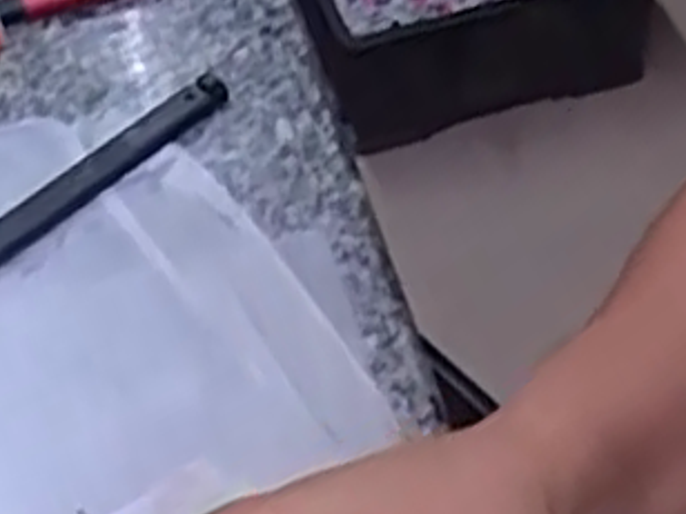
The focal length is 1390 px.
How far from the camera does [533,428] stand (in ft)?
1.013

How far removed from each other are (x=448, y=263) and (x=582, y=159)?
25.7 centimetres

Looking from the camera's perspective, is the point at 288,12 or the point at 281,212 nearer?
the point at 281,212

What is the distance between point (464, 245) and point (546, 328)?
15.0 centimetres

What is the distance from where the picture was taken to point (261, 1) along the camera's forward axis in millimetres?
650

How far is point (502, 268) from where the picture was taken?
1.796 meters

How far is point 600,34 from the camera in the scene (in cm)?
186.1

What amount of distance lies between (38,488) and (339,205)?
168 millimetres

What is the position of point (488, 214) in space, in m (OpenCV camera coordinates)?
(0.186, -0.054, 1.794)

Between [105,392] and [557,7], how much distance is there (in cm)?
142.5

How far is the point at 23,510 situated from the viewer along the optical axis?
449 millimetres

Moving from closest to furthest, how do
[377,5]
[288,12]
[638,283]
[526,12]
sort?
[638,283]
[288,12]
[526,12]
[377,5]

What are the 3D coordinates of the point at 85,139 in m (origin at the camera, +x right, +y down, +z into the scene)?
(-0.107, -0.049, 0.578)

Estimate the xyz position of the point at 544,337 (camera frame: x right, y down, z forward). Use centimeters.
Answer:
(25.3, 10.1, 177.1)

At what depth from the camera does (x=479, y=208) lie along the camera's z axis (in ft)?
5.873

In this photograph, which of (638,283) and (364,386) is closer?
(638,283)

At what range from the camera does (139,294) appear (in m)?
0.524

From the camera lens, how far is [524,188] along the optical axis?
182.6 centimetres

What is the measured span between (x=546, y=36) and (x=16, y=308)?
54.97 inches

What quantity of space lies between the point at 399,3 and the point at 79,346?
1646 mm

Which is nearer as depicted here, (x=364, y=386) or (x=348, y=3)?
(x=364, y=386)

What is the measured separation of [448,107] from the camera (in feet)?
5.810

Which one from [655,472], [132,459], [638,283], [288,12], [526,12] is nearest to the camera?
[655,472]
